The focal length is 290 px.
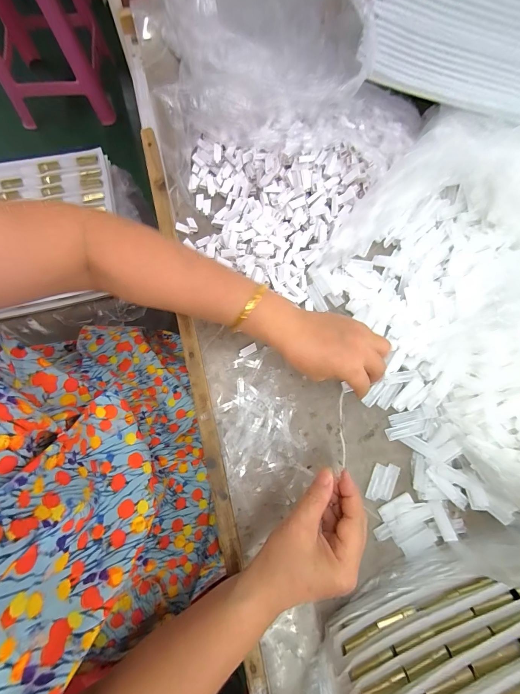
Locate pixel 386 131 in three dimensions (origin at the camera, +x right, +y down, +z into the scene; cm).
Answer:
(15.8, -27.2, 38.3)

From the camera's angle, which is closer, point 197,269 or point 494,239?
point 197,269

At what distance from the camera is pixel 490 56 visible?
1.103 feet

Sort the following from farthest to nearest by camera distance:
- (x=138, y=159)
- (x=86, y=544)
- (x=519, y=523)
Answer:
(x=138, y=159) → (x=519, y=523) → (x=86, y=544)

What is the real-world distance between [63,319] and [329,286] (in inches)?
19.83

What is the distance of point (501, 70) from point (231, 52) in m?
0.30

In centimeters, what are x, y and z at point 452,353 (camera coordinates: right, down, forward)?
(22.1, 0.8, 35.0)

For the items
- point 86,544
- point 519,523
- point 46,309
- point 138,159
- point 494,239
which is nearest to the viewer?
point 86,544

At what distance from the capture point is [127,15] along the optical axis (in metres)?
0.46

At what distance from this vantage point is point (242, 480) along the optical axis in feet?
1.12

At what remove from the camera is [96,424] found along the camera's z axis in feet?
0.88

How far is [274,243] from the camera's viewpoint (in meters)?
0.39

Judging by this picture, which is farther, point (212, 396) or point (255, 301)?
point (212, 396)

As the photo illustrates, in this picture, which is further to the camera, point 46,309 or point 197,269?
point 46,309

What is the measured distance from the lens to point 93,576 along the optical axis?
213 mm

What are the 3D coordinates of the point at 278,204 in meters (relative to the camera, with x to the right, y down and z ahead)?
(0.022, -0.185, 0.386)

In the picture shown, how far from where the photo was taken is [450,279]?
0.38 meters

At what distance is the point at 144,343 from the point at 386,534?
0.38 metres

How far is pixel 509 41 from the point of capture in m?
0.33

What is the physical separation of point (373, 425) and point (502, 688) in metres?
0.21

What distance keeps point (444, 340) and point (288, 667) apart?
1.293ft

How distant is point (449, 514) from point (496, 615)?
10.5 centimetres

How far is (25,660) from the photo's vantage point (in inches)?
6.48
